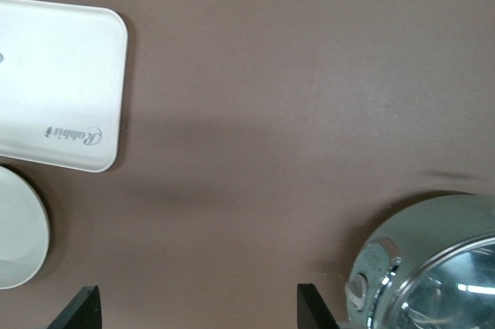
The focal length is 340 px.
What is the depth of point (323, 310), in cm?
12.2
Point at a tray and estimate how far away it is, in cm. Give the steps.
Location: (34, 69)
Edges: (20, 158), (38, 1)
Apparent span = √((38 − 20)² + (158 − 1)²) = 158 px
True span ≈ 22.4 cm
Distance = focal length × true span / apparent span = 340 × 22.4 / 158 = 48.2 cm
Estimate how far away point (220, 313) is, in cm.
48.9
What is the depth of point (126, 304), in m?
0.511
